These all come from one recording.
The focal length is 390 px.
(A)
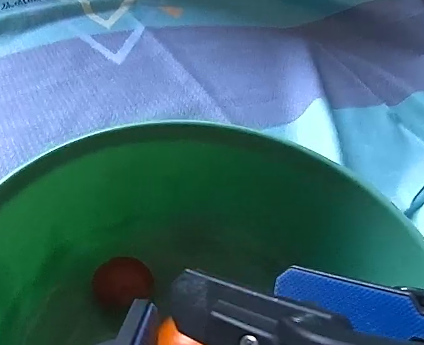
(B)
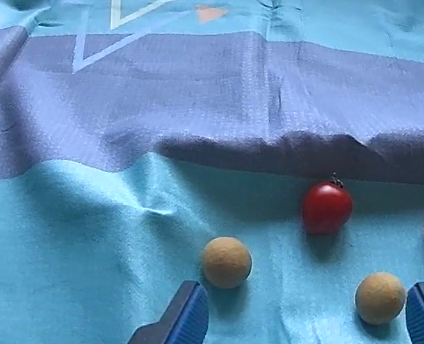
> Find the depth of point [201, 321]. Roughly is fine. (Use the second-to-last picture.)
9 centimeters
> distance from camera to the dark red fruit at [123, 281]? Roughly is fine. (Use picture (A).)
17 centimeters
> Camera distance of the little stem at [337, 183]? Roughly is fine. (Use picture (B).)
21 centimeters
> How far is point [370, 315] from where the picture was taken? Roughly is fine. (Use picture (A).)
11 centimeters
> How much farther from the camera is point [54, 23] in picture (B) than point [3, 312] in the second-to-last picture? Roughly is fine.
22 centimeters
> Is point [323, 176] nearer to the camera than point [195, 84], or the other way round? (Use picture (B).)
point [323, 176]
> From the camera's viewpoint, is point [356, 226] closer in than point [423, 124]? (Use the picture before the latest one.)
yes
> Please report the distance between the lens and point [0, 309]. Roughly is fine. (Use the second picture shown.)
19 centimeters
